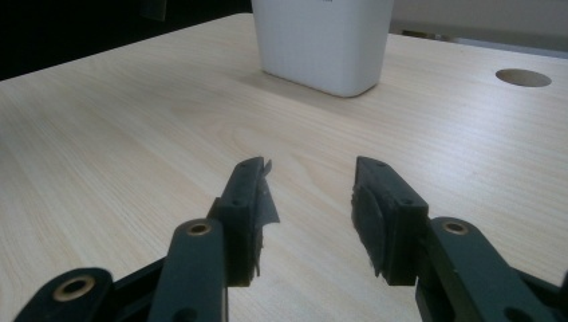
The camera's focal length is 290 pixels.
1. Quick one: depth of point (314, 152)? Reply in plain English.
It's about 0.23 m away.
2. Does point (295, 69) fall at a range of less than 0.53 m from the camera? Answer yes or no.
yes
3. What's the distance between point (314, 152) and point (338, 282)? Reply in plain English.
Somewhere around 0.11 m.
4. Point (393, 203) to point (425, 289), how far? Reply in plain English.
Estimated: 0.02 m.
5. What depth would a depth sensor at the camera report for point (135, 136)? Reply in plain English.
Somewhere near 0.27 m.
6. Point (295, 212) to point (135, 136), how far? Reply in plain English.
Estimated: 0.18 m.
7. quick q: point (393, 203) under 0.038 m from the cam? Answer yes or no.
no
8. Which one is more distant from the lens: point (338, 282) or point (295, 212)? Reply in plain English.
It would be point (295, 212).
